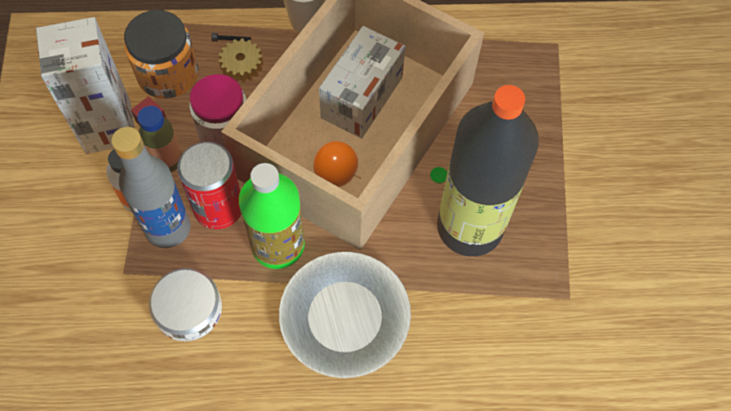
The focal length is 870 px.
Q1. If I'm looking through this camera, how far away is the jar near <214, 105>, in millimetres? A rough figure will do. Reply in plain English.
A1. Roughly 1092 millimeters from the viewpoint.

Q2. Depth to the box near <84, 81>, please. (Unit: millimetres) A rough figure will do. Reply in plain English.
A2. I'd say 1037 millimeters.

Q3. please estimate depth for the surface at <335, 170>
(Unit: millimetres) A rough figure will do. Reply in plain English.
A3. Looks like 1112 millimeters.

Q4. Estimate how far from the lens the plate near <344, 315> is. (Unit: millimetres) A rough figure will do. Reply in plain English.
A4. It's roughly 1084 millimeters from the lens.

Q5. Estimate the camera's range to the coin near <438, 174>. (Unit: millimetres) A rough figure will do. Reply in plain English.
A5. Depth: 1172 millimeters.

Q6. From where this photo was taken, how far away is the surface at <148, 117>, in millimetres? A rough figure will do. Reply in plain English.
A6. 1075 millimeters.

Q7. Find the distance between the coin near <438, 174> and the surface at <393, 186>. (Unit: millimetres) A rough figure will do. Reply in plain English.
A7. I get 91 millimeters.

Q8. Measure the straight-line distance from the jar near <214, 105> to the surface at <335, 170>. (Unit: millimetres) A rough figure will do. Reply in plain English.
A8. Close to 171 millimeters.

